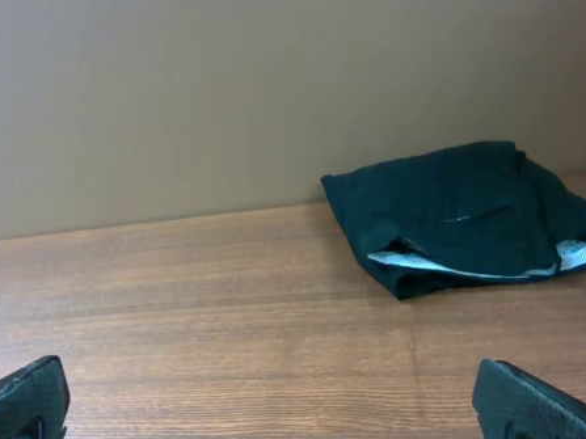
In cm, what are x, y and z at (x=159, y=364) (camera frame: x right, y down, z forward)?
(-12.1, 13.2, 37.9)

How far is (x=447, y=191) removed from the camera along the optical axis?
51.2 cm

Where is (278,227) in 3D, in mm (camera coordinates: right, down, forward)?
(-20, 11, 587)

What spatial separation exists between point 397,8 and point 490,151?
0.211m

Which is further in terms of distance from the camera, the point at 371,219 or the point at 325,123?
the point at 325,123

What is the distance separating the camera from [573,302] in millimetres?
375

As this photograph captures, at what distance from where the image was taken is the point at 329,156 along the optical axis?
600 millimetres

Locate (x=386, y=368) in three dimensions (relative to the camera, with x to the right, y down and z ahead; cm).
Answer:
(7.4, 11.9, 33.9)

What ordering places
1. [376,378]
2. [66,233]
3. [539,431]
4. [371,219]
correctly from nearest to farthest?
1. [539,431]
2. [376,378]
3. [371,219]
4. [66,233]

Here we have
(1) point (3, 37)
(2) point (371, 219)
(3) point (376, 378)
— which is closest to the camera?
(3) point (376, 378)

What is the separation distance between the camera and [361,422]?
29.9cm

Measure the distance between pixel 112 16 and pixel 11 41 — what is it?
14.3cm

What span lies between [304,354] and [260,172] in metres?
0.316

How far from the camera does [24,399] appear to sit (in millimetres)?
76

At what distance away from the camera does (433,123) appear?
0.571 meters

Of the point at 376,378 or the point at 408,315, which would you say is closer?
the point at 376,378

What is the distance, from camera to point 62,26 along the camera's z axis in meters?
0.522

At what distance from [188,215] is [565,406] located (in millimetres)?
624

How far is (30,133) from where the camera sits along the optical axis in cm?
59.6

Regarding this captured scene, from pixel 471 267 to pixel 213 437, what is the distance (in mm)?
274

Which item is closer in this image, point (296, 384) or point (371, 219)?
point (296, 384)

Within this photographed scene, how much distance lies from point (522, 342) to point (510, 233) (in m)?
0.131

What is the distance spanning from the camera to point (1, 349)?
432 millimetres
